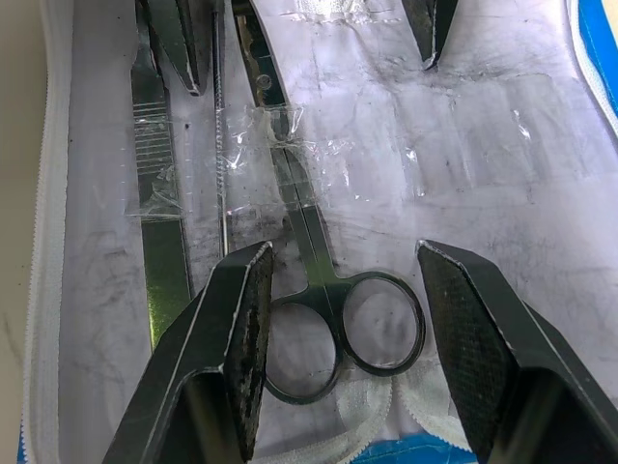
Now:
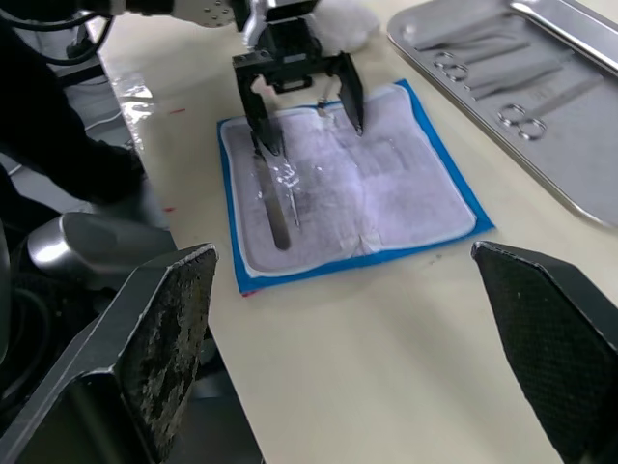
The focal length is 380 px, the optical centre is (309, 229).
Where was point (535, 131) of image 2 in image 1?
out of view
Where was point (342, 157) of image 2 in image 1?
[375, 112]
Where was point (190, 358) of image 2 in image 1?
on the gripper
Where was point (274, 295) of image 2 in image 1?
out of view
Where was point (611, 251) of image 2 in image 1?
out of view
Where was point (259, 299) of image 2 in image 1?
out of view
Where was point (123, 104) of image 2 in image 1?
out of view
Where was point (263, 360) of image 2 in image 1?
out of view
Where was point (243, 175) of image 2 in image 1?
[100, 132]
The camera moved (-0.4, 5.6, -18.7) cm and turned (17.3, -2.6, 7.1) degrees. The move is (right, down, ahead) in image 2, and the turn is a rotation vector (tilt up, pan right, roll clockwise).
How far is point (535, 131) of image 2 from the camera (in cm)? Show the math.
Match in image 1: out of view, so can't triangulate
Depth ≈ 32.3 cm
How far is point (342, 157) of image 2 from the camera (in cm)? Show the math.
Match in image 1: (375, 112)
Lens distortion: small
Corrected for the turn = (375, 112) rotated by (-17.3, 2.6, -7.1) degrees = (382, 222)
Parallax in y = 222 − 157 = 65 px
Pixels from centre = 222 − 229 = -7 px
Depth = (focal length × move down − pixels from centre × move ahead) / parallax = (380 × 5.6 − (-7) × (-18.7)) / 65 = (2128 − 130.9) / 65 = 1997.1 / 65 = 30.7 cm
